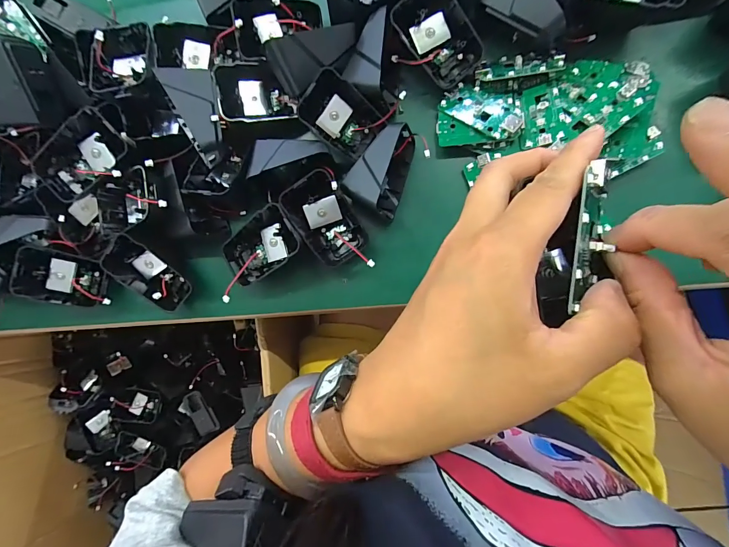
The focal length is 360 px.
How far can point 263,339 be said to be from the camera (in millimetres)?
404

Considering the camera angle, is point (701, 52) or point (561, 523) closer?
point (561, 523)

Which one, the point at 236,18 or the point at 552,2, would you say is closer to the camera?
the point at 552,2

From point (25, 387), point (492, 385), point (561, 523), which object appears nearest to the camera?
point (492, 385)

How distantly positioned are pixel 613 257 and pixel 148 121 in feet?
1.129

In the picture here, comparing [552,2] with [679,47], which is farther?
[679,47]

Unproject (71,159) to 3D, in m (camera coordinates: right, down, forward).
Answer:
(-0.236, -0.092, 0.293)

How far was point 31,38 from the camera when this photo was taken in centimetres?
32.8

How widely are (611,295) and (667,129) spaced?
228 millimetres

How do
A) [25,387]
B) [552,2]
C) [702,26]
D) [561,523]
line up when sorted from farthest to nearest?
[25,387] → [702,26] → [552,2] → [561,523]

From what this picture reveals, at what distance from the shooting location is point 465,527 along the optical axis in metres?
0.154

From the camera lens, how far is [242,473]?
0.192 meters

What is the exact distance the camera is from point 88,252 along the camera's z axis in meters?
0.322

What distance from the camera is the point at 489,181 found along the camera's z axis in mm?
163

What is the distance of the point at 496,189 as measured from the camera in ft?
0.526

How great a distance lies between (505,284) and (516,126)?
191 millimetres

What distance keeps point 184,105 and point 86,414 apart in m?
0.511

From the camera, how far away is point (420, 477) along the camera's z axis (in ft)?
0.567

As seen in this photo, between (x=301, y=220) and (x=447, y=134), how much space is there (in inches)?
5.23

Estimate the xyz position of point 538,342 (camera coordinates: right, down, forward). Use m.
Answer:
(0.061, 0.024, 0.128)

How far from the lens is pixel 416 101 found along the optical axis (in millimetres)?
307

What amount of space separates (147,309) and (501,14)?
0.367 m

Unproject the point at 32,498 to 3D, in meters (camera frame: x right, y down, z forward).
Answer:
(-0.473, 0.320, 0.517)
